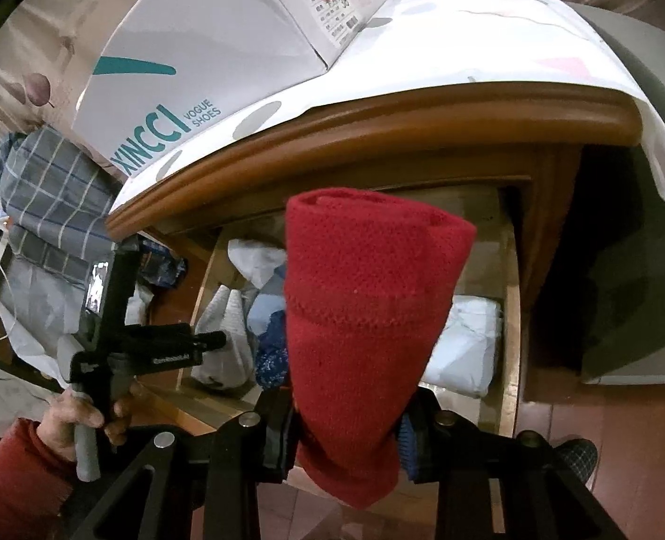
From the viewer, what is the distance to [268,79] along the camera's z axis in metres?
0.141

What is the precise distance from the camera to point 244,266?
1.208 feet

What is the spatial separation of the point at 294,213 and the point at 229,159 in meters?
0.105

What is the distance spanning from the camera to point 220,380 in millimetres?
296

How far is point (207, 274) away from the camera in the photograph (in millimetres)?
367

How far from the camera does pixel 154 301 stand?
1.090 meters

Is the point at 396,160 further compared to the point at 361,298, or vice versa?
the point at 396,160

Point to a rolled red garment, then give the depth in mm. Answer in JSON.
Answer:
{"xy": [363, 309], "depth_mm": 64}

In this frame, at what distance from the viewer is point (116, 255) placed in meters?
0.186

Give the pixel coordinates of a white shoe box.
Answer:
(198, 59)

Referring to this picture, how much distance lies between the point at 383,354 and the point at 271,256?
0.309 metres

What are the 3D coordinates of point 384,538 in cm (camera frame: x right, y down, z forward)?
(8.8, 48.6, 35.2)

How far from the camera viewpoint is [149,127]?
19.1cm

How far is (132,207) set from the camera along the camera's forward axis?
0.733 ft

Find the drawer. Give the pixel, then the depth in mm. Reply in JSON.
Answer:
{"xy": [511, 299], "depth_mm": 178}

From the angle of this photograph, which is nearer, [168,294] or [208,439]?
[208,439]

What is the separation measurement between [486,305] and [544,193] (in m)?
0.108

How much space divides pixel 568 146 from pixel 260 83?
17.5 cm

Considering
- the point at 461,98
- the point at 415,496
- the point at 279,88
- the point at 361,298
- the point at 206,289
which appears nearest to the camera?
the point at 361,298

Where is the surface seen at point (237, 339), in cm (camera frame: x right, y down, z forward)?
(-11.1, 7.9, 31.8)
